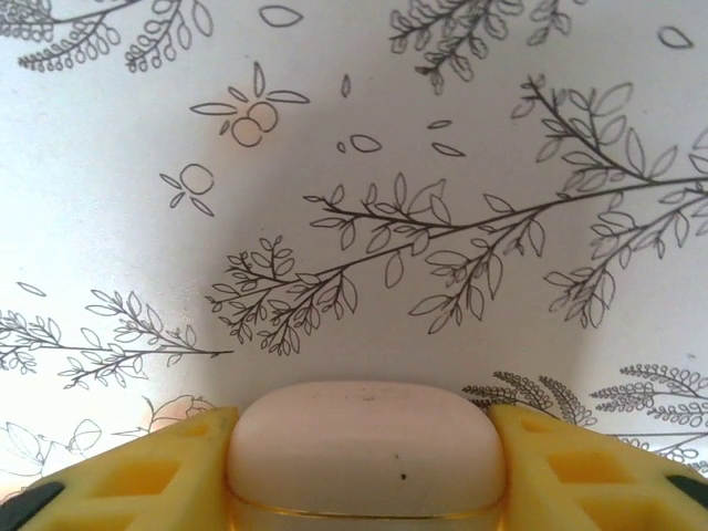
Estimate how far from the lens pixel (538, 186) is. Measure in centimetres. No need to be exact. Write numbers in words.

Eight centimetres.

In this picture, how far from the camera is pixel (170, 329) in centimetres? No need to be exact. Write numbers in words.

Nine centimetres.

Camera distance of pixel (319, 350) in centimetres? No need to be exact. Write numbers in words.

Nine centimetres.

